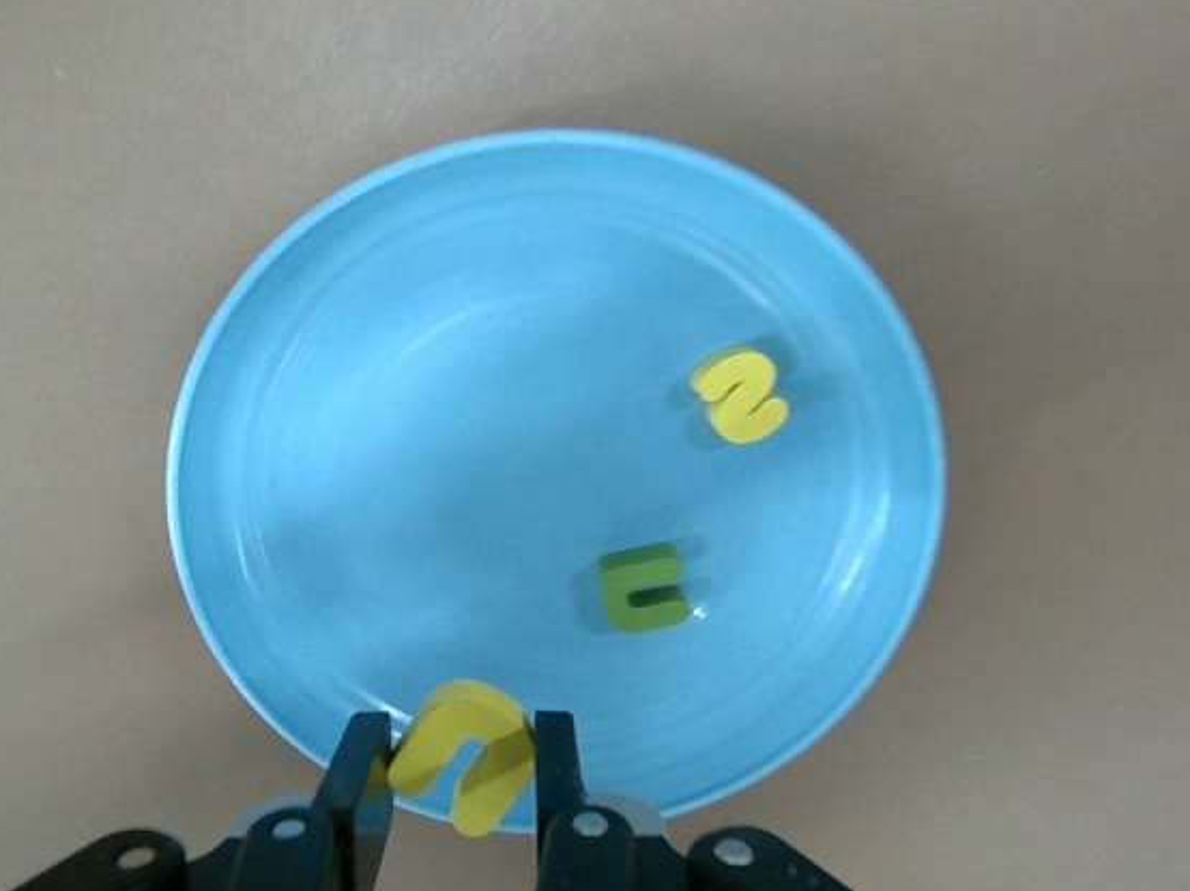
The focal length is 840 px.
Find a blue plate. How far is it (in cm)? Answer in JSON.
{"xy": [434, 413], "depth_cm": 22.3}
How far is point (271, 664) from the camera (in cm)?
23.3
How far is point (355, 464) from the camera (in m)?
0.227
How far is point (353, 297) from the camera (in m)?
0.208
